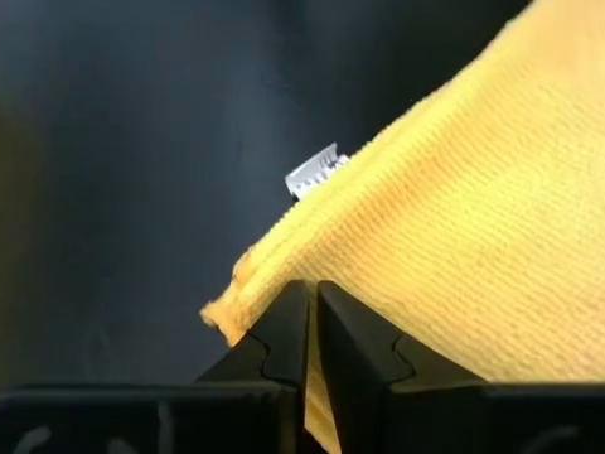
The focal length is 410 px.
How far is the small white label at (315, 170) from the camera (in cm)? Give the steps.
Actual size ≈ 2.1 cm
Endpoints: (289, 190), (337, 154)
Apparent size = √((337 − 289)² + (190 − 154)²) = 60 px
Distance from the camera = focal length × actual size / apparent size = 410 × 2.1 / 60 = 14.3 cm
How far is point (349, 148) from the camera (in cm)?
14.3
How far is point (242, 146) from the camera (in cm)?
14.9
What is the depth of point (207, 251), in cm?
13.5
